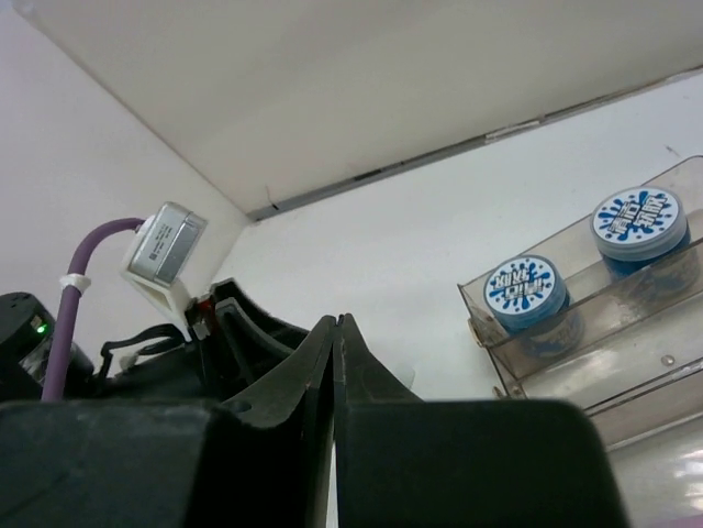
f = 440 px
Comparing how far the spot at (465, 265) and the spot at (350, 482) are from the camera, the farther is the spot at (465, 265).
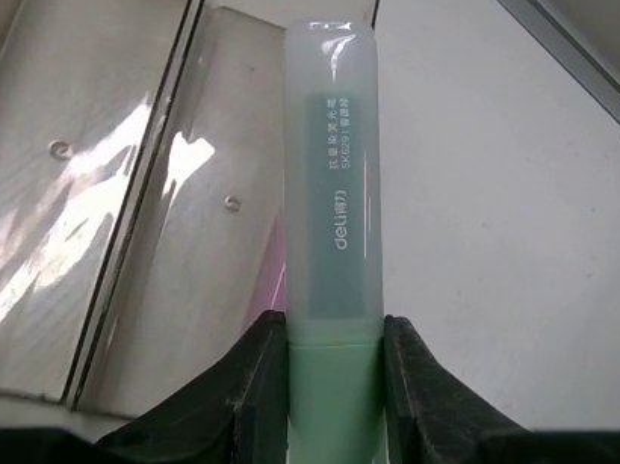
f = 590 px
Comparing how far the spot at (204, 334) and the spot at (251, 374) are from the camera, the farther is the spot at (204, 334).
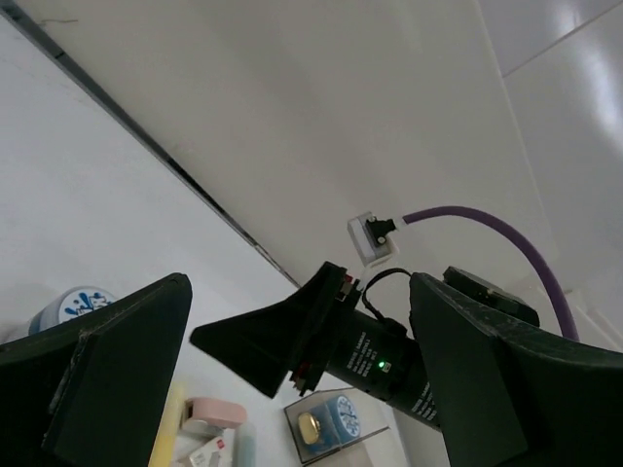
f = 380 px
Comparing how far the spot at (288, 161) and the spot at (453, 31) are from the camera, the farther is the spot at (288, 161).
